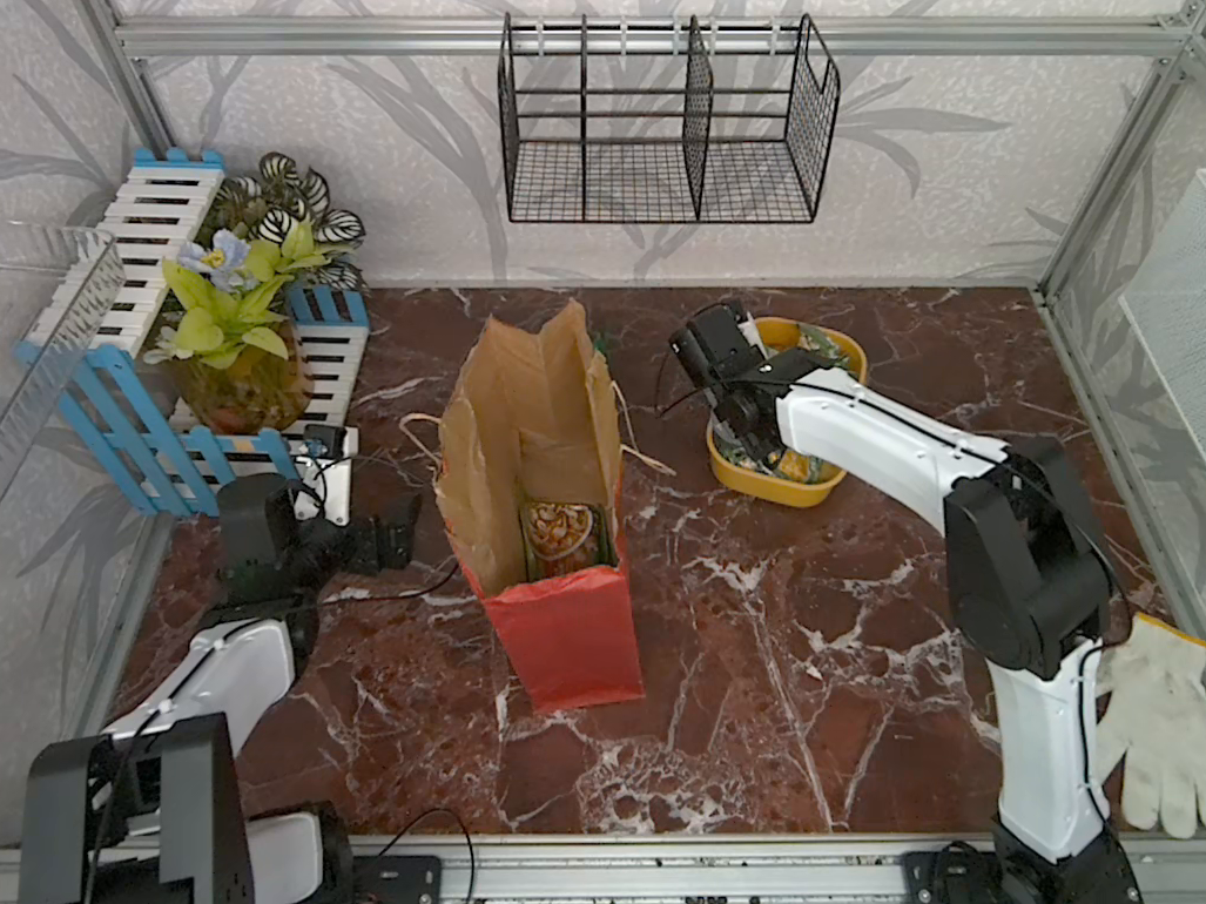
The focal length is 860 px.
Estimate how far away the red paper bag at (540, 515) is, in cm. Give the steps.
Real span ≈ 37.5 cm
Endpoints: (522, 322), (558, 708)
Span in pixels = √((558 - 522)² + (708 - 322)²) = 388 px
Distance = focal length × real span / span in pixels = 860 × 37.5 / 388 = 83.1 cm
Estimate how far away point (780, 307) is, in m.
1.219
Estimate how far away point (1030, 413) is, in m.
1.102
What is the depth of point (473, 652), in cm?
89.8
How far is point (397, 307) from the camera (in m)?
1.222
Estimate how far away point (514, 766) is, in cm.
83.0
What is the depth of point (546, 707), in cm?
85.6
